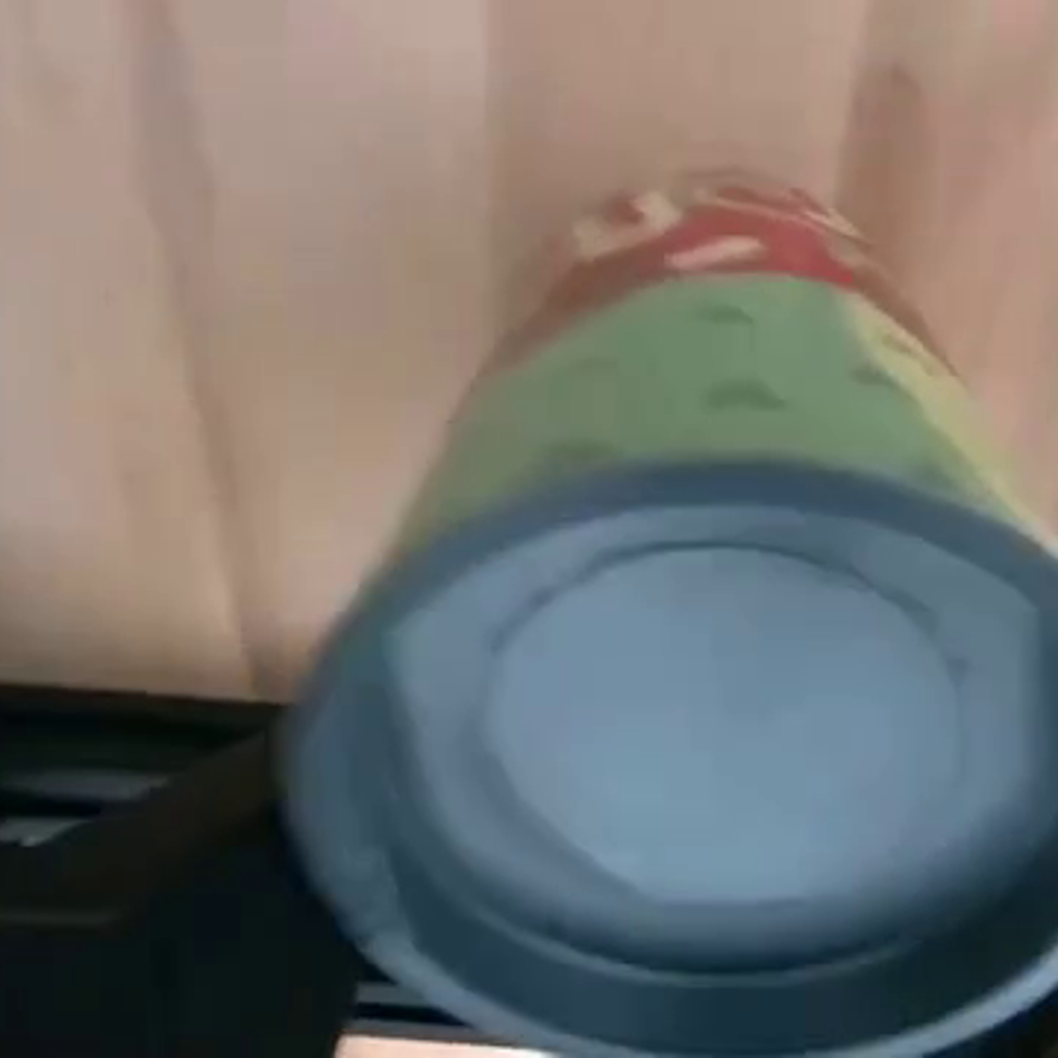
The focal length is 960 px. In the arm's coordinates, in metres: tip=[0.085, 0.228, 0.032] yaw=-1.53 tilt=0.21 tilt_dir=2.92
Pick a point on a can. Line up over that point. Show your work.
Can: pixel (733, 747)
Where the gripper would land: (752, 701)
Error right in the picture: about -0.003 m
Error up in the picture: about 0.017 m (measured in the arm's xy plane; from this camera angle, the point appears below the landing spot)
Picture right, in the arm's axes = (cos(yaw), sin(yaw)) = (cos(-1.53), sin(-1.53)) = (0.041, -0.999)
Picture up, in the arm's axes = (-sin(yaw), cos(yaw)) = (0.999, 0.041)
Move = error right * picture right + error up * picture up = -0.003 * (0.041, -0.999) + 0.017 * (0.999, 0.041) = (0.017, 0.004) m
Target = tip + move = (0.085, 0.228) + (0.017, 0.004) = (0.102, 0.232) m
Distance to move = sqrt(0.017^2 + 0.004^2) = 0.017 m
Already lined up (within 0.02 m)? 0.017 < 0.02, so yes
